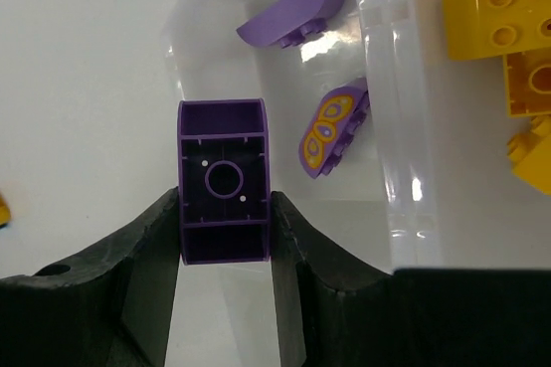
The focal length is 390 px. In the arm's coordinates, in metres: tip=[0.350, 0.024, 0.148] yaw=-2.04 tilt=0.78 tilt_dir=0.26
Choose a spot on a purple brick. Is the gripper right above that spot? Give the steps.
Purple brick: pixel (224, 218)
Going straight down, the gripper lands at: (226, 199)
Offset right in the picture ≈ 0.007 m
Offset up in the picture ≈ -0.001 m
Picture right, in the arm's axes = (cos(yaw), sin(yaw)) = (cos(-2.04), sin(-2.04)) = (-0.452, -0.892)
Picture up, in the arm's axes = (-sin(yaw), cos(yaw)) = (0.892, -0.452)
Move = offset right × picture right + offset up × picture up = 0.007 × (-0.452, -0.892) + (-0.001) × (0.892, -0.452) = (-0.004, -0.006) m
Goal = tip + move = (0.350, 0.024) + (-0.004, -0.006) = (0.346, 0.018) m
Distance to move = √((-0.004)² + (-0.006)²) = 0.007 m
Lined up (within 0.02 m)? 0.007 < 0.02, so yes
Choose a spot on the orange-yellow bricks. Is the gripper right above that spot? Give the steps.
Orange-yellow bricks: pixel (500, 14)
Going straight down, the gripper lands at: (226, 199)
Offset right in the picture ≈ 0.075 m
Offset up in the picture ≈ 0.067 m
Picture right, in the arm's axes = (cos(yaw), sin(yaw)) = (cos(-2.04), sin(-2.04)) = (-0.452, -0.892)
Picture up, in the arm's axes = (-sin(yaw), cos(yaw)) = (0.892, -0.452)
Move = offset right × picture right + offset up × picture up = 0.075 × (-0.452, -0.892) + 0.067 × (0.892, -0.452) = (0.026, -0.097) m
Goal = tip + move = (0.350, 0.024) + (0.026, -0.097) = (0.376, -0.073) m
Distance to move = √(0.026² + (-0.097)²) = 0.100 m
Lined up (within 0.02 m)? 0.100 ≥ 0.02, so no
